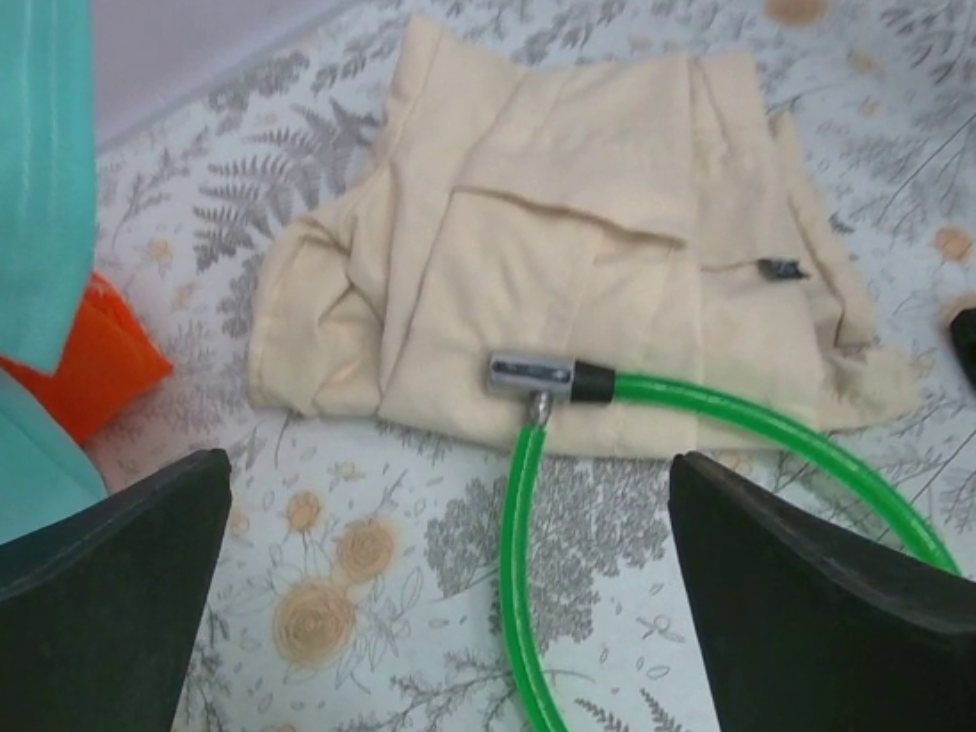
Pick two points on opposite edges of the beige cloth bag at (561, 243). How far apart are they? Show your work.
Actual span ≈ 28.2 cm
Edges: (306, 213), (860, 279)
Span in pixels = √((860 - 306)² + (279 - 213)²) = 558 px
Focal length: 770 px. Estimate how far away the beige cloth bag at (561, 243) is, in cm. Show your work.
Depth = focal length × actual span / span in pixels = 770 × 28.2 / 558 = 38.9 cm
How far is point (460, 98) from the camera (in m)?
0.423
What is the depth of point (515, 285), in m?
0.366
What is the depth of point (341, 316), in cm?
38.2
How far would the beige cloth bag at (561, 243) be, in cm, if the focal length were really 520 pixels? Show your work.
Depth = focal length × actual span / span in pixels = 520 × 28.2 / 558 = 26.3 cm
